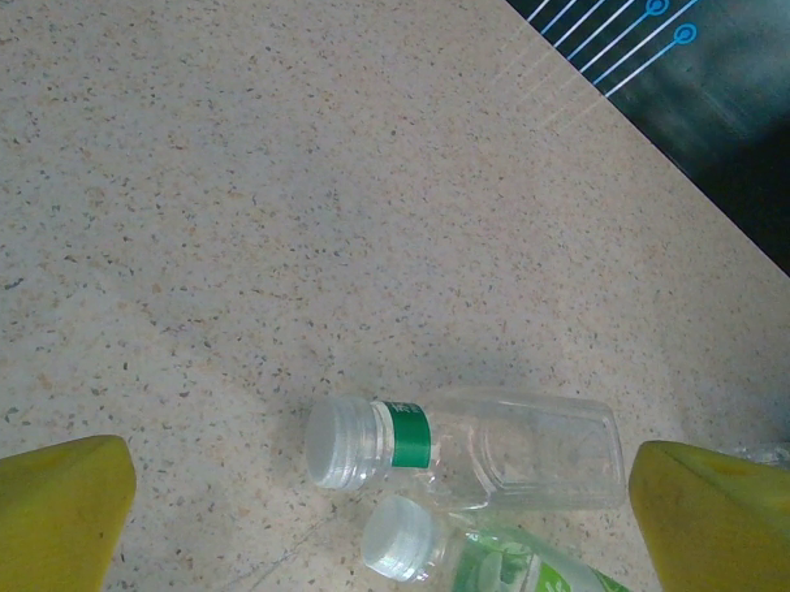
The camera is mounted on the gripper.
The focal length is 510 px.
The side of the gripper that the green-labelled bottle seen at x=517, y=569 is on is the right.
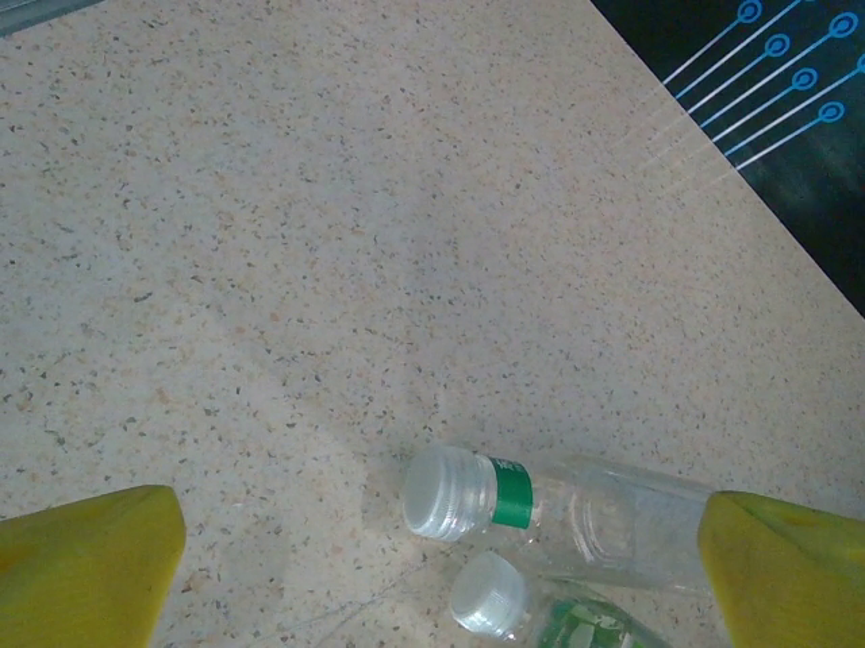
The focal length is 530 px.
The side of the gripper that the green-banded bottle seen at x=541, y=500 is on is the right.
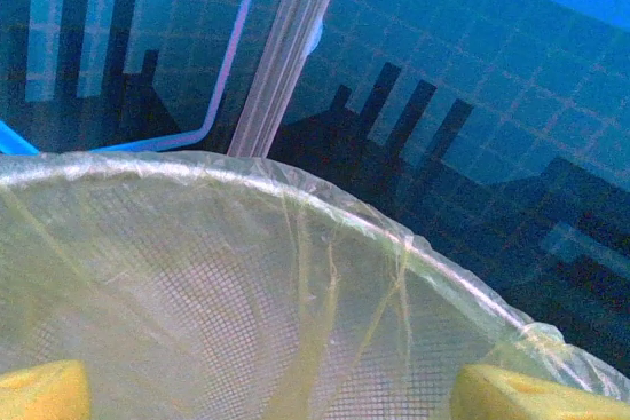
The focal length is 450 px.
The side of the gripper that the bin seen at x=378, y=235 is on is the right.
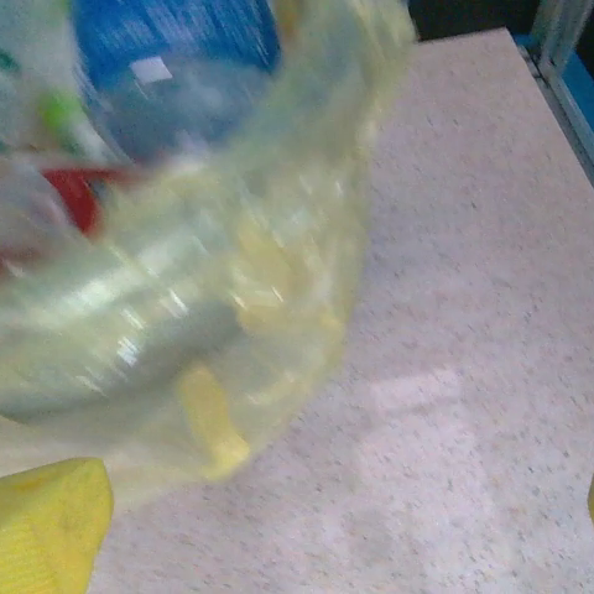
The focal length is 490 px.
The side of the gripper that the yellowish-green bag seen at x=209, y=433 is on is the left.
